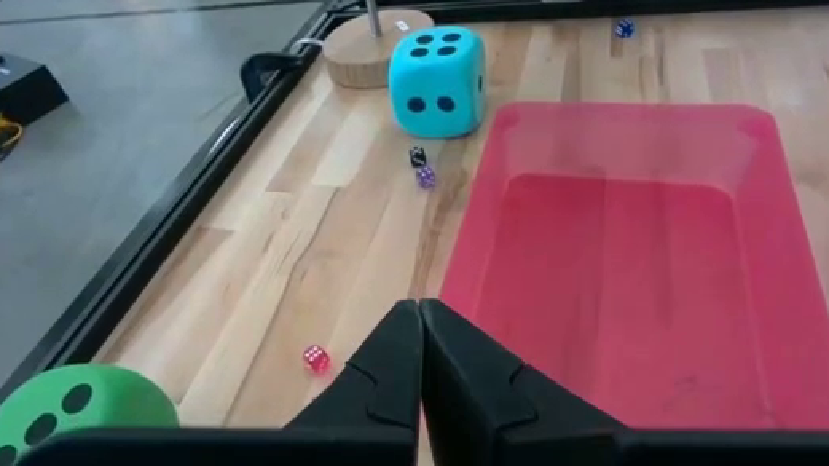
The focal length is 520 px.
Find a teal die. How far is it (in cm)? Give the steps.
Location: (437, 64)
Endpoints: (434, 28), (440, 136)
Size in the image = sqrt((440 - 434)^2 + (136 - 28)^2) = 108 px
Actual size ≈ 10.3 cm
Distance from the camera = focal length * actual size / size in the image = 520 * 10.3 / 108 = 49.6 cm
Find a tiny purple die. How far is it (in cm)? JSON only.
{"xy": [426, 176], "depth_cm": 46.1}
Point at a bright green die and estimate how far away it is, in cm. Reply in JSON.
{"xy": [75, 398], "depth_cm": 27.9}
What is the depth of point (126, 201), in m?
2.174
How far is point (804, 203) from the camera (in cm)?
36.8
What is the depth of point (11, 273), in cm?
199.7
